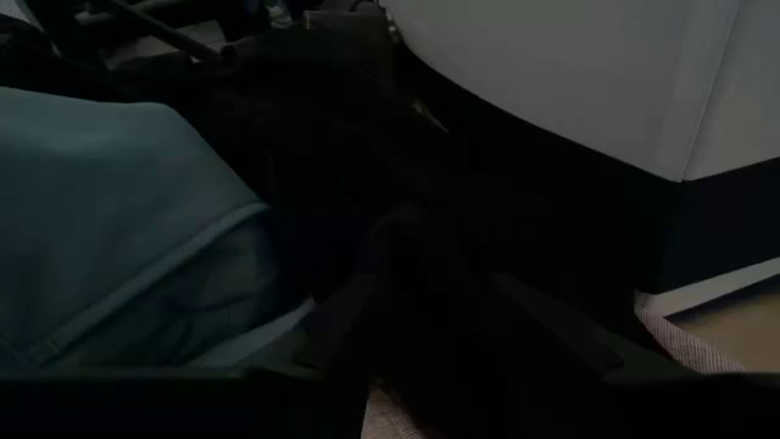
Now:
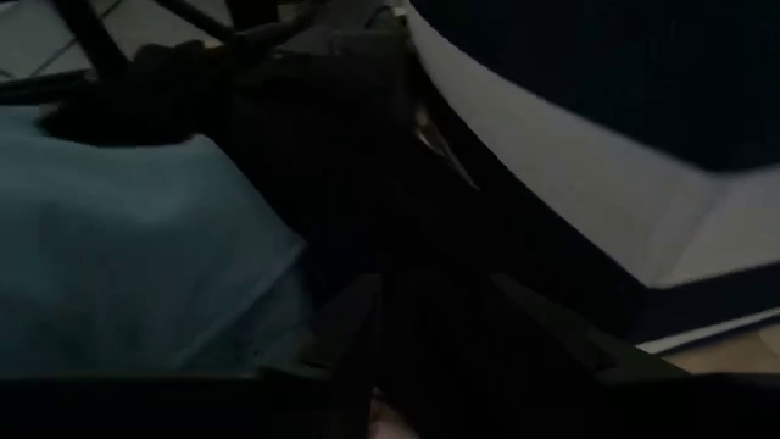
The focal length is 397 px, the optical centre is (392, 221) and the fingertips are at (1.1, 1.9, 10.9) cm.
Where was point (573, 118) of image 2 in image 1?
out of view
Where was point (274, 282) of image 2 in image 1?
[225, 232]
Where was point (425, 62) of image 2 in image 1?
[411, 41]
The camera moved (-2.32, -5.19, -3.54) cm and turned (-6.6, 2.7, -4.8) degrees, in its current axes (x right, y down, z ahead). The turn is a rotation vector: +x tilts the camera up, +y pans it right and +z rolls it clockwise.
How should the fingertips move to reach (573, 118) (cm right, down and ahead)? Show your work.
Match in image 1: out of view, so can't triangulate
Depth by eye ~ 17.2 cm
Right of the camera = (x - centre x) * depth / focal length = (573 - 392) * 17.2 / 397 = 7.8 cm
Down from the camera = (y - centre y) * depth / focal length = (118 - 221) * 17.2 / 397 = -4.5 cm
Offset = (right, down, depth) - fingertips = (7.8, -4.5, 17.2) - (1.1, 1.9, 10.9) = (6.7, -6.4, 6.3) cm
Would closing now pinch that exact spot? no
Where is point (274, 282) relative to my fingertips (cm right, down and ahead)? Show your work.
Match in image 1: (225, 232)
Lens distortion: small
With the camera's turn undone = (225, 232) rotated by (6.6, -2.7, 4.8) degrees = (203, 171)
Parallax in y = 171 - 282 = -111 px
Pixels from centre = 171 - 221 = -50 px
Depth = (focal length * move down - pixels from centre * move ahead) / parallax = (397 * (-5.19) - (-50) * (-3.54)) / (-111) = (-2060.43 - 177) / (-111) = -2237.43 / (-111) = 20.2 cm
Right of the camera = (x - centre x) * depth / focal length = (274 - 392) * 20.2 / 397 = -6.0 cm
Down from the camera = (y - centre y) * depth / focal length = (282 - 221) * 20.2 / 397 = 3.1 cm
Offset = (right, down, depth) - fingertips = (-6.0, 3.1, 20.2) - (1.1, 1.9, 10.9) = (-7.1, 1.2, 9.3) cm
Would closing now pinch that exact spot? no
